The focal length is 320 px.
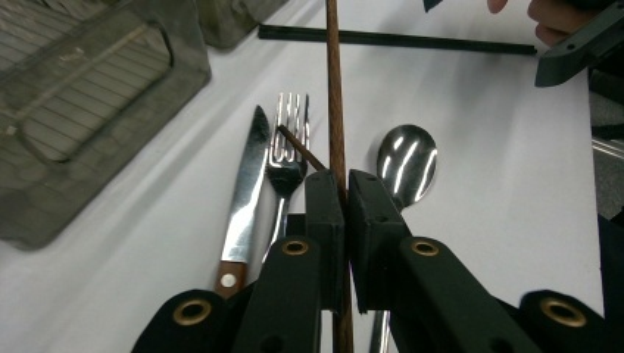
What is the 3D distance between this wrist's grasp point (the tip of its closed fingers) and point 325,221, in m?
0.04

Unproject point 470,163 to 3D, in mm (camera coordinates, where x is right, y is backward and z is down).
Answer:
(102, -203, -8)

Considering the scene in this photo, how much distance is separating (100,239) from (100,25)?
101 millimetres

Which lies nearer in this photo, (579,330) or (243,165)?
(579,330)

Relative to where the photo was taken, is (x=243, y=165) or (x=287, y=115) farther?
(x=287, y=115)

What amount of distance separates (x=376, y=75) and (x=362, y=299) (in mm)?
198

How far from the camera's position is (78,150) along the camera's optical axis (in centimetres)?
15.0

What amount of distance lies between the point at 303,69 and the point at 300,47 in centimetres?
2.6

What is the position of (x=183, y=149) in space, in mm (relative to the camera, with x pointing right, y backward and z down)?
(-77, -193, -16)

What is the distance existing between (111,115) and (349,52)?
0.18 m

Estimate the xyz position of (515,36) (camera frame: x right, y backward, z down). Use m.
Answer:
(0.184, -0.283, -0.125)

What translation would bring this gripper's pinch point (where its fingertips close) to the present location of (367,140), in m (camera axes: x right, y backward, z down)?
(0.026, -0.095, -0.030)

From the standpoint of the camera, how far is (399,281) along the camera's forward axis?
71 mm

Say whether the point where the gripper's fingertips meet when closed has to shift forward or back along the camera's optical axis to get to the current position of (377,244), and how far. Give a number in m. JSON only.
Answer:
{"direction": "back", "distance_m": 0.037}

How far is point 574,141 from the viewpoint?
220mm

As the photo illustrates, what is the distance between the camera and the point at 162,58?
17.6 cm

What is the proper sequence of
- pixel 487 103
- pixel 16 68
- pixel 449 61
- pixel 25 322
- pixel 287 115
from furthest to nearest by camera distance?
pixel 449 61, pixel 487 103, pixel 287 115, pixel 25 322, pixel 16 68

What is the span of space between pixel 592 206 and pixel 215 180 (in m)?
0.23

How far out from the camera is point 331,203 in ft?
0.28

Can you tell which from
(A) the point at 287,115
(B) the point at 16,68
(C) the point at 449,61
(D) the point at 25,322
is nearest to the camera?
(B) the point at 16,68

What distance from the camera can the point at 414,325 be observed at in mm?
66

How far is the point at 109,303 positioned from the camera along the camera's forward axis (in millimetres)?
145

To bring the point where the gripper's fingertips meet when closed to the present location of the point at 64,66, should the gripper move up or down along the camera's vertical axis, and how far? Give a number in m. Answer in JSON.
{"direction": "up", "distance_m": 0.051}

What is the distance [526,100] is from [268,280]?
0.26 metres

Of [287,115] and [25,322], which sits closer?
[25,322]

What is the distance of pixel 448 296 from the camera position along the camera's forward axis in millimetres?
56

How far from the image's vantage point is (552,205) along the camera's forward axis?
19.1 centimetres
